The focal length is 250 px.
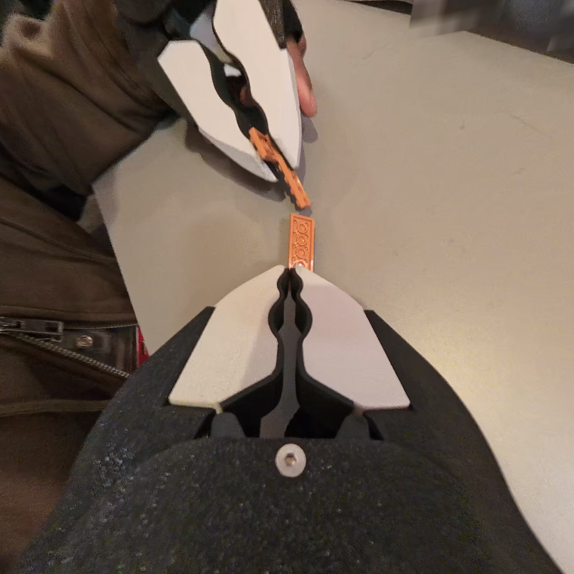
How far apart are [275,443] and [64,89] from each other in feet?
1.06

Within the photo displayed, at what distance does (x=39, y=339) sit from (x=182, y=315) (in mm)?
86

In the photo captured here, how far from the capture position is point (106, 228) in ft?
0.91

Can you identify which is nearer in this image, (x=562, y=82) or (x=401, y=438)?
(x=401, y=438)

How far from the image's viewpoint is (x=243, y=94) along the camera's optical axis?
0.19 metres

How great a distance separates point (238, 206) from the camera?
0.20 metres

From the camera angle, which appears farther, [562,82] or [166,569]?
[562,82]

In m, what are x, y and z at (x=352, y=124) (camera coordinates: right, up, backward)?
(0.049, 0.120, -0.184)

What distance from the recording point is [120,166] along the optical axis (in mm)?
272

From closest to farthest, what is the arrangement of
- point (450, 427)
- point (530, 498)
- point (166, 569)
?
point (166, 569), point (450, 427), point (530, 498)

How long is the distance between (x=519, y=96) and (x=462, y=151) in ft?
0.15

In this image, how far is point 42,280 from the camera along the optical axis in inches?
7.33

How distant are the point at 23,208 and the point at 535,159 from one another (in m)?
0.36

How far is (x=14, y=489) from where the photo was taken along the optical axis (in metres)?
0.12

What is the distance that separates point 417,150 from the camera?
162 mm

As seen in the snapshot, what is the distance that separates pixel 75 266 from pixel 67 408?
120 millimetres

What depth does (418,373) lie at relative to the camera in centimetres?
7.2

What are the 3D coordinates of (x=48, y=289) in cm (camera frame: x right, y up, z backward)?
(-17.2, -0.1, -18.5)

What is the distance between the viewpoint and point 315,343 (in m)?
0.08

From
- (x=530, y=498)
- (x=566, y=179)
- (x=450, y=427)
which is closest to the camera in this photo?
(x=450, y=427)

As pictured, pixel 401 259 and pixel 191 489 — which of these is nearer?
pixel 191 489

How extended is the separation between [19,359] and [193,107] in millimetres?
183

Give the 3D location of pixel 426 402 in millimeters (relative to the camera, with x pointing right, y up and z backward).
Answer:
(36, -30, -65)
